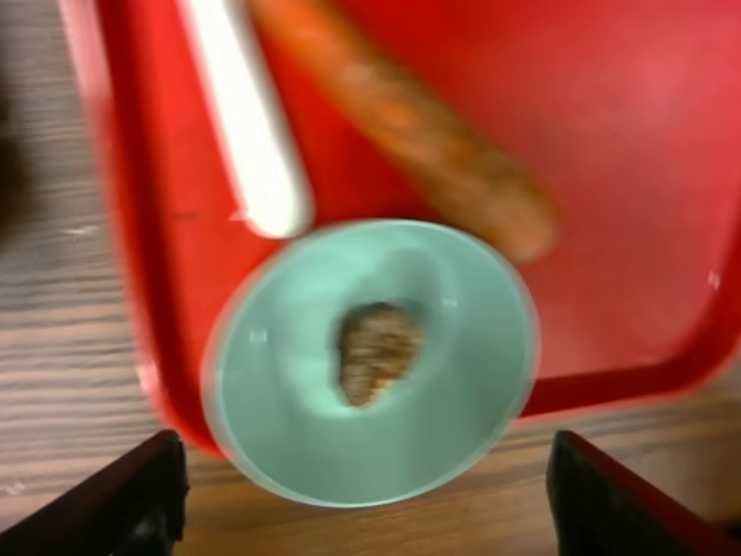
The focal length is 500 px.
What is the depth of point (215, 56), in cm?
16.4
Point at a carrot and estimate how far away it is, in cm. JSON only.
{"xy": [402, 124], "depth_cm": 17.1}
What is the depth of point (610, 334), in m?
0.260
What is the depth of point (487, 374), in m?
0.218
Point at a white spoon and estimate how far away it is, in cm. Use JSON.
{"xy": [247, 116], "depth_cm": 17.3}
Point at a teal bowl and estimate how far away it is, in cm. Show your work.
Position in the image: (456, 379)
Edge pixels: (370, 220), (370, 505)
Span in the image = 505 - 220 = 285 px
Real span ≈ 12.1 cm
Distance from the camera = focal length × real span / span in the image = 500 × 12.1 / 285 = 21.2 cm
